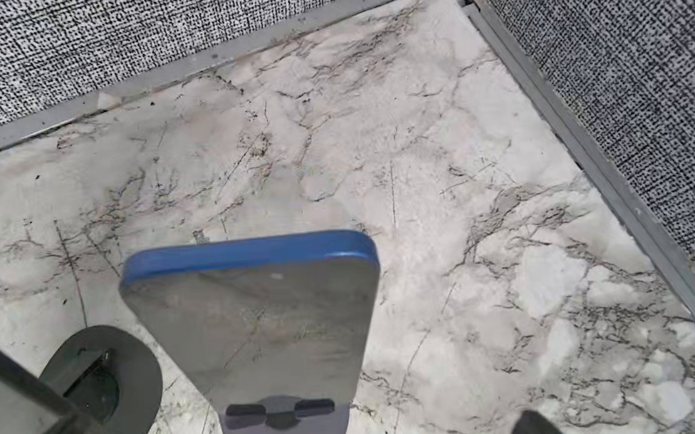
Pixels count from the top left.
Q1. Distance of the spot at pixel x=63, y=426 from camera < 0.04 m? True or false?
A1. false

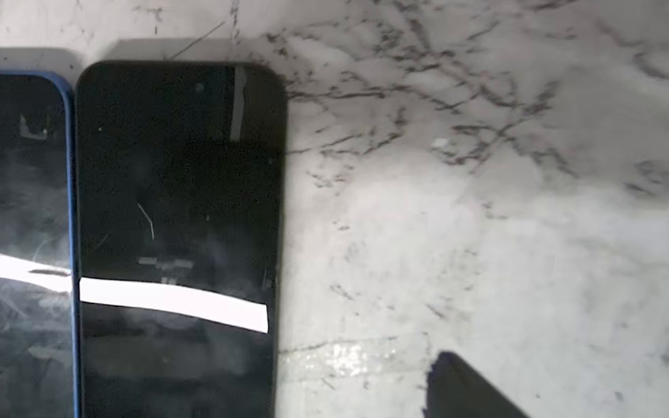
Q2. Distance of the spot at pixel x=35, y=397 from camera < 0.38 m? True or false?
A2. true

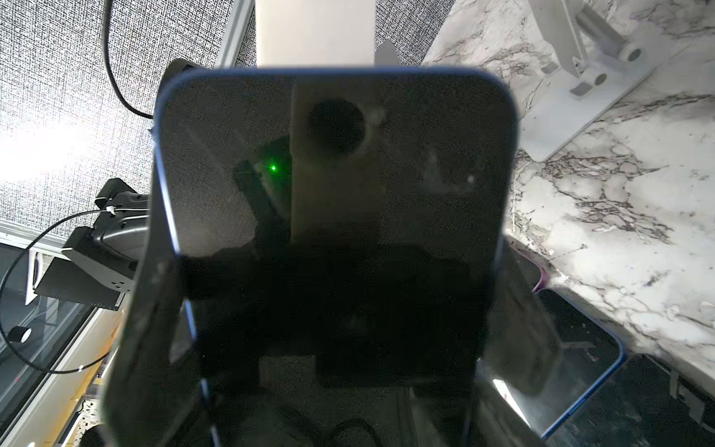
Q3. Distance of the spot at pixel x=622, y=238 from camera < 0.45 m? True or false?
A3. true

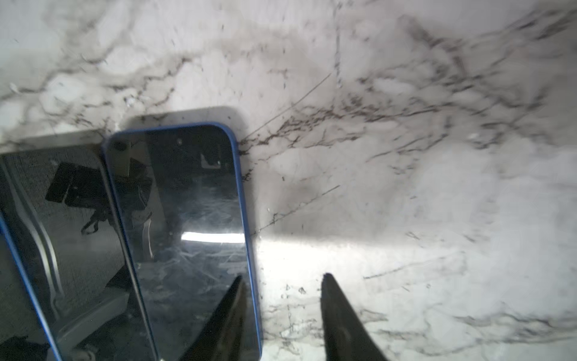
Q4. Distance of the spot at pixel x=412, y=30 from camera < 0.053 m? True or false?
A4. false

